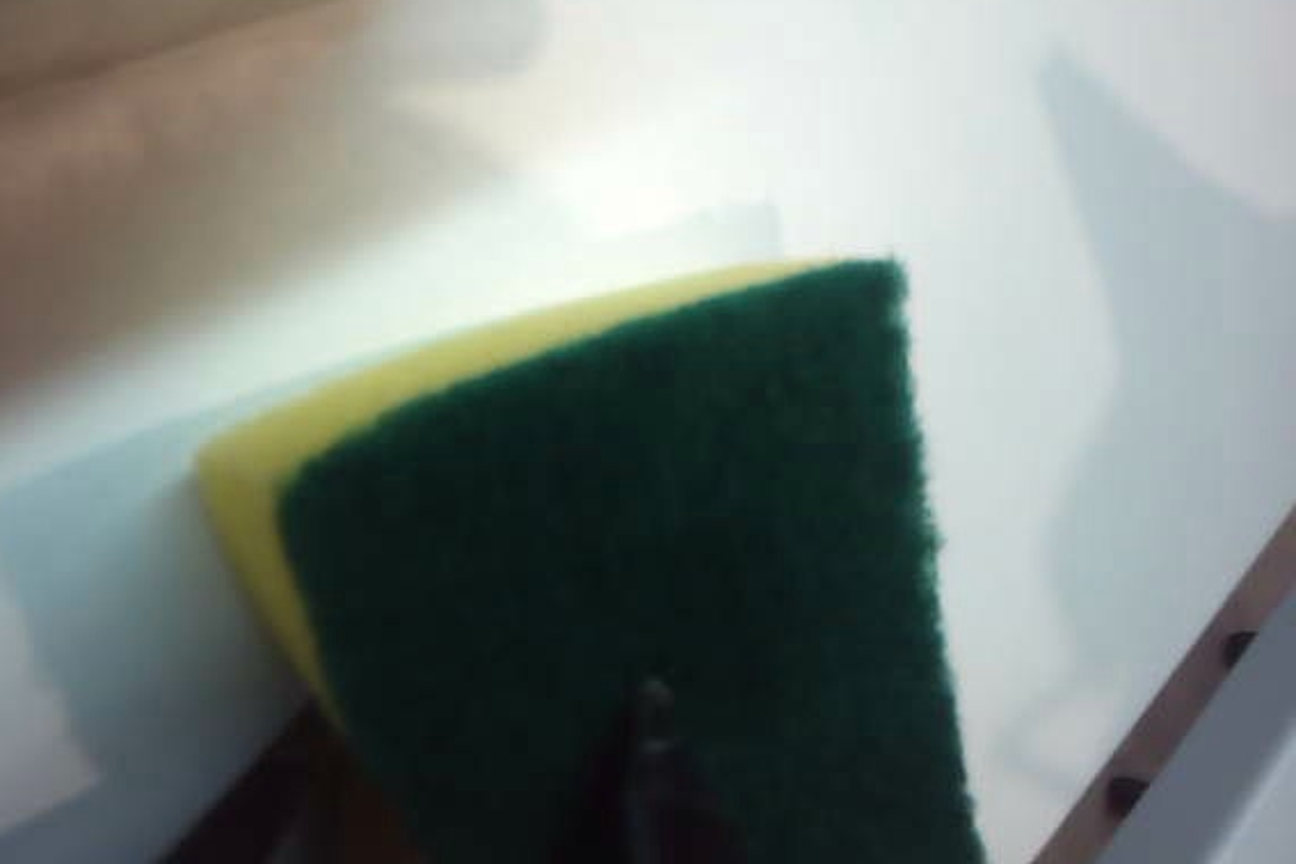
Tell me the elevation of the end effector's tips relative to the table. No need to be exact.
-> 16 mm
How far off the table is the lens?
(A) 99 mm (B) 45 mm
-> A
